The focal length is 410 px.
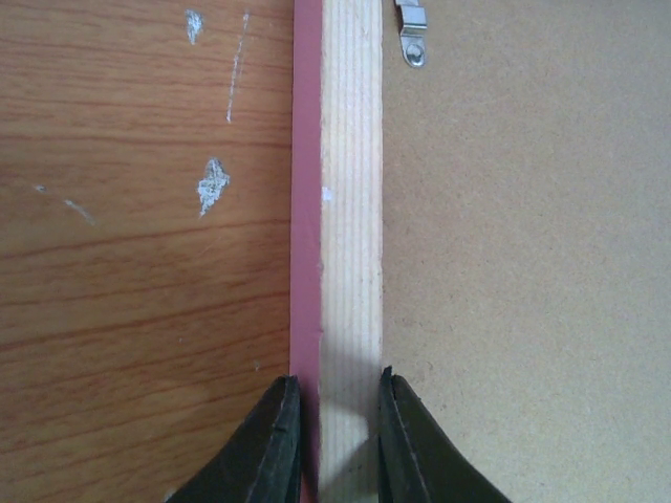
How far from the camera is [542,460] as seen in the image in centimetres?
13.3

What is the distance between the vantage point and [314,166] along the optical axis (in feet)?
0.293

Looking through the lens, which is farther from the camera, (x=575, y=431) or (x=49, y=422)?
(x=575, y=431)

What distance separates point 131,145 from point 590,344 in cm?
15.8

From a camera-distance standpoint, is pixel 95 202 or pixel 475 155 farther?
pixel 475 155

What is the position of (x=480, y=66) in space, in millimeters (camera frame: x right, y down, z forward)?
(48, -60, 132)

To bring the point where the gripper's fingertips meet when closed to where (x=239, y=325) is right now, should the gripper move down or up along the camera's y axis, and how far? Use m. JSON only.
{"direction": "up", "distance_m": 0.018}

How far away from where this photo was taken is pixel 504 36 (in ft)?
0.448

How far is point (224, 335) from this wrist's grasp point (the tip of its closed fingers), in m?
0.031

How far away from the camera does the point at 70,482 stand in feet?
0.267

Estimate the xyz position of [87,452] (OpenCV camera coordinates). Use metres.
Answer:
(-0.050, 0.041, 0.083)

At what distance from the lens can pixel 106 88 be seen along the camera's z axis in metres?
0.088

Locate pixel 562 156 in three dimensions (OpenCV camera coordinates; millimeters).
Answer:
(82, -34, 145)

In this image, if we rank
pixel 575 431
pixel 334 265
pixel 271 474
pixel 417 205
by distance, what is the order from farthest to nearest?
pixel 575 431 > pixel 417 205 > pixel 334 265 > pixel 271 474

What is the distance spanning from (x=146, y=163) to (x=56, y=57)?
0.027 metres

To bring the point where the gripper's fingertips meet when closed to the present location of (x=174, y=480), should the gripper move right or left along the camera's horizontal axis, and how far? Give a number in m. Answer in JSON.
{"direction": "left", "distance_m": 0.036}

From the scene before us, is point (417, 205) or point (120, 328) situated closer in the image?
point (120, 328)

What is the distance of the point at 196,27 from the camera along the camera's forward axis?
0.316ft

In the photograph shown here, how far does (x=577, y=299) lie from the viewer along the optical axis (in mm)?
144

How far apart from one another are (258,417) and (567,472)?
12.2 cm

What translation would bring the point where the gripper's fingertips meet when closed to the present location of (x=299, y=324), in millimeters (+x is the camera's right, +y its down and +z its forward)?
(-9, -18, 1)

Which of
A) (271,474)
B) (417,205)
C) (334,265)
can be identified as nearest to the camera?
(271,474)

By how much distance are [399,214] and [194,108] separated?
6.0 centimetres

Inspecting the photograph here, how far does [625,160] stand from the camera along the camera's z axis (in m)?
0.160

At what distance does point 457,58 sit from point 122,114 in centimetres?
9.9

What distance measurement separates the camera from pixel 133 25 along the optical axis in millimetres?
91

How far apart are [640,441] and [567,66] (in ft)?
0.467
